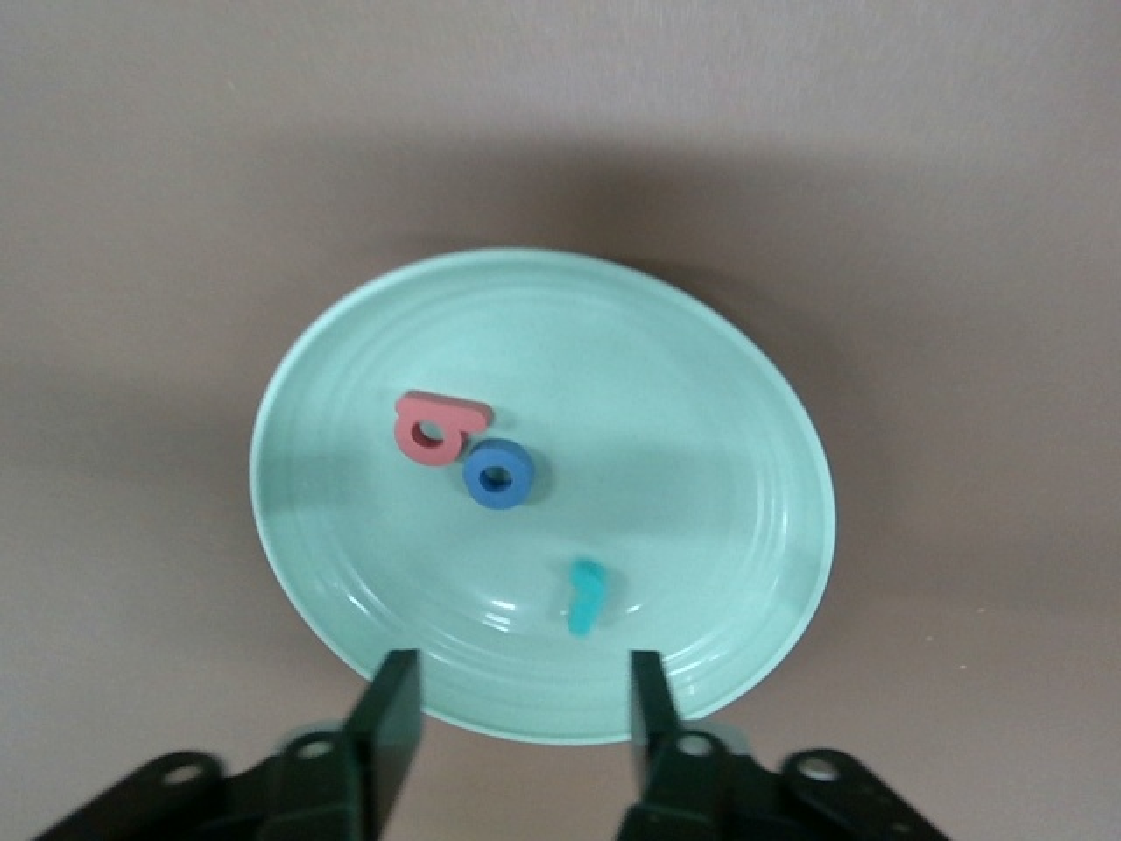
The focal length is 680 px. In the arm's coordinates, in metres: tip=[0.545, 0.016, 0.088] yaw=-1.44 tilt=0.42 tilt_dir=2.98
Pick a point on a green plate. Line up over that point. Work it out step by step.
Green plate: at (699, 402)
Spot straight below the gripper: (568, 482)
Error right in the picture ≈ 0.045 m
Error up in the picture ≈ 0.034 m
Picture right, in the arm's axes = (cos(yaw), sin(yaw)) = (cos(-1.44), sin(-1.44)) = (0.130, -0.991)
Picture up, in the arm's axes = (-sin(yaw), cos(yaw)) = (0.991, 0.130)
Move = error right × picture right + error up × picture up = 0.045 × (0.130, -0.991) + 0.034 × (0.991, 0.130) = (0.040, -0.040) m
New position = tip + move = (0.545, 0.016) + (0.040, -0.040) = (0.585, -0.024) m
Distance to move = √(0.040² + (-0.040)²) = 0.057 m
Lined up before the move (within 0.02 m)? 0.057 ≥ 0.02, so no
